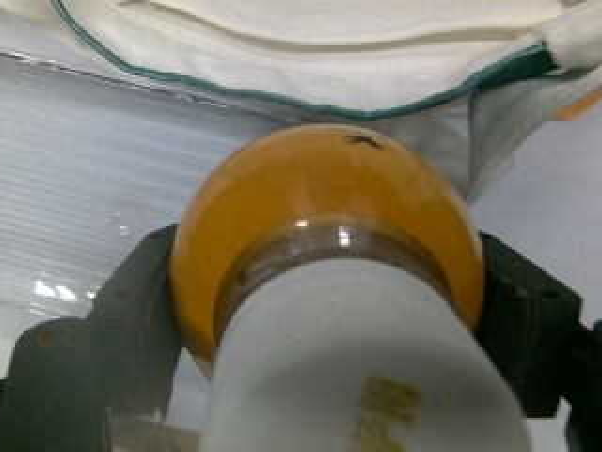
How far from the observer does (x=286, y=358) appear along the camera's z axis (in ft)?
0.17

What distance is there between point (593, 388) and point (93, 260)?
0.24 metres

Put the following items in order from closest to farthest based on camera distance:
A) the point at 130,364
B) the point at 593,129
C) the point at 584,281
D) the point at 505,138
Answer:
the point at 130,364 < the point at 505,138 < the point at 593,129 < the point at 584,281

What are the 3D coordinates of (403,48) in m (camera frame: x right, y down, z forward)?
(0.031, -0.054, 0.125)

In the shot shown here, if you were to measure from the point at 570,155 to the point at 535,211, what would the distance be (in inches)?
1.20

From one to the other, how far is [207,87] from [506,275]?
8.5 centimetres

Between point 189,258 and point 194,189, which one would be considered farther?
point 194,189

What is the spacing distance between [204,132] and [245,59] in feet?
0.29

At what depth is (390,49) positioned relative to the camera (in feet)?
0.41

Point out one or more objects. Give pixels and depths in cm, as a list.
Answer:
- white cap (332, 283): 6.1 cm

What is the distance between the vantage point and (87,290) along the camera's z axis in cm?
24.1

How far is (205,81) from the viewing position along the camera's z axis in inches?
4.29

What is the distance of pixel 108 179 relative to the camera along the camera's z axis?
220 mm

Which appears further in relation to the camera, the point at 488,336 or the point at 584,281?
the point at 584,281

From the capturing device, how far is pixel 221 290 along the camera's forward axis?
7.6 centimetres

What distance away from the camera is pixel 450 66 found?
4.37 inches

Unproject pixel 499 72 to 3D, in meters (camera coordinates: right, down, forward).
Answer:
(0.043, -0.033, 0.090)

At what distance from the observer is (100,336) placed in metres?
0.07
